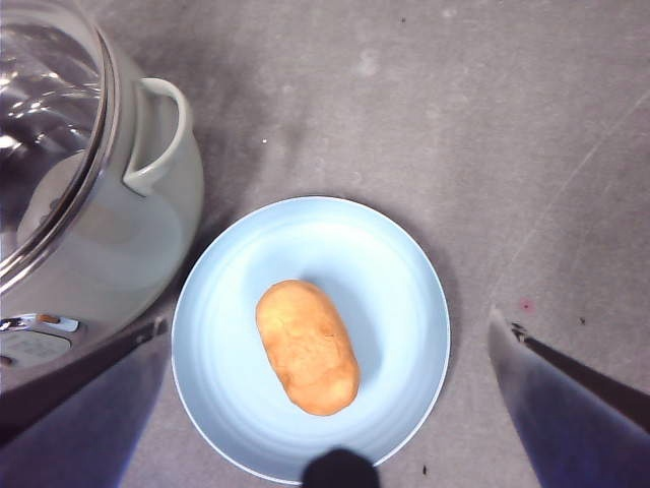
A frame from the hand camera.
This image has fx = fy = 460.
The gripper is over the potato and must go to the lid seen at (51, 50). Which way across the image should it move, right or left? Return JSON. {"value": "left"}
From the camera's view, to which side is the lid displaced from the gripper, right or left? Return JSON. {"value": "left"}
Would the lid have a smaller row number than the potato in an image array where row 0 is the top? Return JSON. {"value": "yes"}
